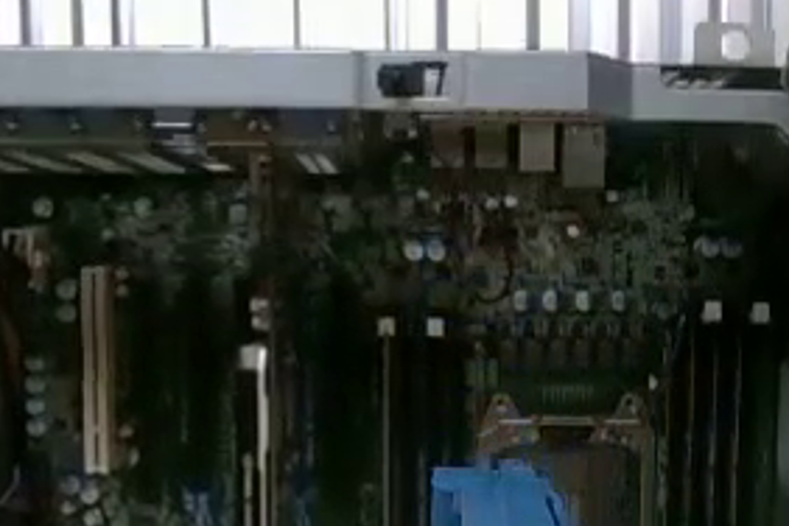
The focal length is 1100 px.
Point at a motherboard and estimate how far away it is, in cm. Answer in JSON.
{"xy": [278, 331], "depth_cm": 41.5}
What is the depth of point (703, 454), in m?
0.48
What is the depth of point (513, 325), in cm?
46.9
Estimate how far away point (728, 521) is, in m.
0.48
